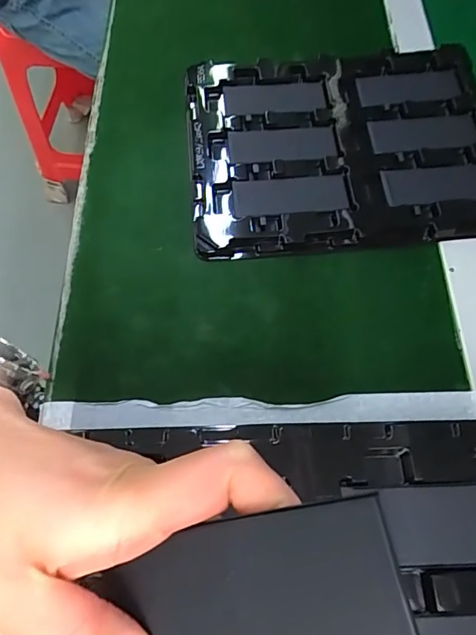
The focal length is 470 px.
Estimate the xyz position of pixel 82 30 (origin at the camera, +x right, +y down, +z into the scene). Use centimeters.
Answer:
(-25.8, -47.5, 77.9)

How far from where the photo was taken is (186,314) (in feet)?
1.17

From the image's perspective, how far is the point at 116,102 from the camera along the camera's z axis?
17.62 inches

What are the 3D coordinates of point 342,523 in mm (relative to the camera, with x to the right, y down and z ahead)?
(28, 54, 125)

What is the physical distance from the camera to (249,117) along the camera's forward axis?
43.2cm

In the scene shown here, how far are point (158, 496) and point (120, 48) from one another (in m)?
0.50

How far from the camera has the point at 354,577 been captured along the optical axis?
0.12 m

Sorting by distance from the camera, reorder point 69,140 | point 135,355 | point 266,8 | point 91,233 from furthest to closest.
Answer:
point 69,140 > point 266,8 > point 91,233 > point 135,355

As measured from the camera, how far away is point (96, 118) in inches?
17.60

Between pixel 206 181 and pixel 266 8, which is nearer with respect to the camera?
pixel 206 181

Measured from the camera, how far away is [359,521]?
0.12 metres

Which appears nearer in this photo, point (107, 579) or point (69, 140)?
point (107, 579)

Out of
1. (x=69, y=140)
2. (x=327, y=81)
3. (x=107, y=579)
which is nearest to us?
(x=107, y=579)

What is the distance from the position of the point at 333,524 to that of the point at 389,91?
1.426ft

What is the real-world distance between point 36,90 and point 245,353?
1.22m

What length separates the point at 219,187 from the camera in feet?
1.31

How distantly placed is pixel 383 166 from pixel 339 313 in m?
0.14

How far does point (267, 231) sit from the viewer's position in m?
0.38

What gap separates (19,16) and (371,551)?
3.355 ft

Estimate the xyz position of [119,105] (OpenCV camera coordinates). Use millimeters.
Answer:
(-112, -200, 446)

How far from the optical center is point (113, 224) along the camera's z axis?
0.39m

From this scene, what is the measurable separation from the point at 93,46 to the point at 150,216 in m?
0.59
